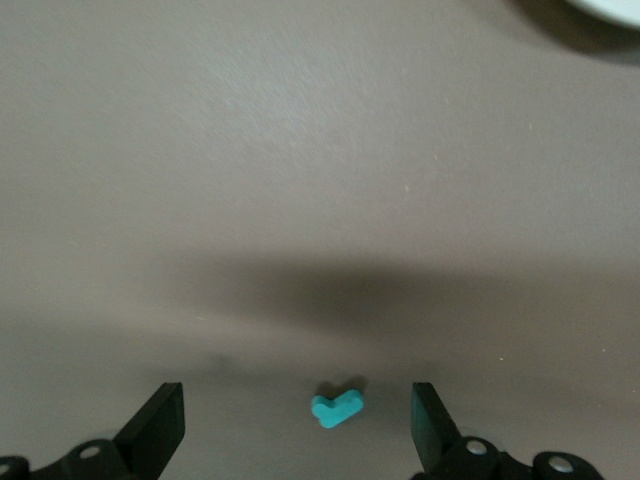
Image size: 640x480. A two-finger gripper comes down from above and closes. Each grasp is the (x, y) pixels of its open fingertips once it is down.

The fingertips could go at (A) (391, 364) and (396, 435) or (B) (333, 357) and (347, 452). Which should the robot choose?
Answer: B

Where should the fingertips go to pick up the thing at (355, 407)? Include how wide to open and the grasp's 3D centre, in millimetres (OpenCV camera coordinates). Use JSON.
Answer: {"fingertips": [[332, 374], [344, 437]], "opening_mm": 38, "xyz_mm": [8, 88, 211]}

